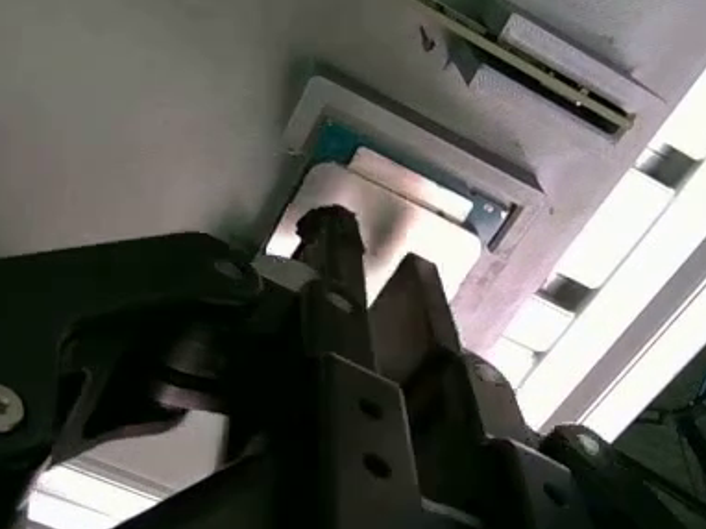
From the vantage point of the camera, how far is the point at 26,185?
17.4 centimetres

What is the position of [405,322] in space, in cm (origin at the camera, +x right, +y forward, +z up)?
(1.0, 14.3, -1.1)

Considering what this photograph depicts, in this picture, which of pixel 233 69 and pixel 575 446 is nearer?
pixel 575 446

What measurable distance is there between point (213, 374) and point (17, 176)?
95 millimetres

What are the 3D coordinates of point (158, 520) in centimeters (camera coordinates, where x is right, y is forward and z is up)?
(-2.0, 7.3, -2.6)

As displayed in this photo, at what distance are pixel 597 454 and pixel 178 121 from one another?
11.2 cm

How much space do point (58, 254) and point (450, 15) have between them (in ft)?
0.275

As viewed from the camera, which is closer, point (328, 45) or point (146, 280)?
point (146, 280)

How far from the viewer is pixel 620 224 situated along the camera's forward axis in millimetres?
187

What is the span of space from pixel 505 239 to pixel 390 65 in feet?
0.150

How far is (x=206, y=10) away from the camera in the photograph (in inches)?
6.13

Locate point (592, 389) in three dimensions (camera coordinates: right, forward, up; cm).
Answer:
(6.9, 21.2, -3.6)

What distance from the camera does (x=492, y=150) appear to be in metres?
0.170

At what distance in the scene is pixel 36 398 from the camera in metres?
0.074

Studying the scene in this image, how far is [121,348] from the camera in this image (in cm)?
9.8

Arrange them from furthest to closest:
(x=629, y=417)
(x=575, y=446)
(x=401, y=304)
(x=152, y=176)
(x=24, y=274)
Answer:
(x=629, y=417) → (x=152, y=176) → (x=401, y=304) → (x=575, y=446) → (x=24, y=274)

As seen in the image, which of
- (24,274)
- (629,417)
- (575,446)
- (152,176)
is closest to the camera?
(24,274)

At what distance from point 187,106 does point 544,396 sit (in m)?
0.127

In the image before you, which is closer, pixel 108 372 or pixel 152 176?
pixel 108 372

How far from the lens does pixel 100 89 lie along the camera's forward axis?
0.163m

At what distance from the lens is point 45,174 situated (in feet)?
0.566

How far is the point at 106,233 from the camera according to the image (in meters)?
0.180

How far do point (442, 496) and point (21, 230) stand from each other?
128 mm
